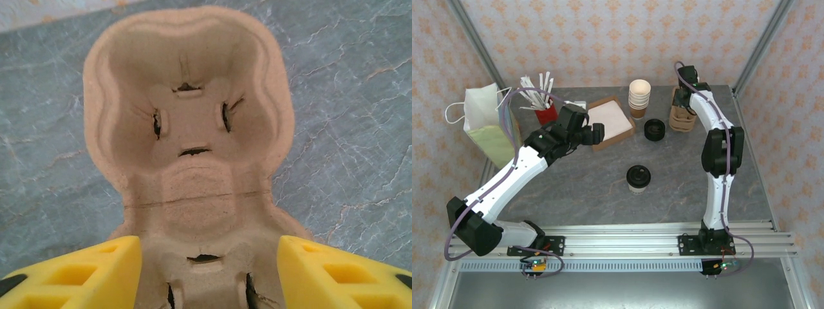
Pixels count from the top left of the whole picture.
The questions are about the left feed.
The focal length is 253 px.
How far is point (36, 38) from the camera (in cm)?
23.8
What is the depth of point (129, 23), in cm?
13.8
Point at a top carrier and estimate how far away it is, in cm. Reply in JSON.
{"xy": [189, 142], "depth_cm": 16.4}
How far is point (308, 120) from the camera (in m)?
0.236
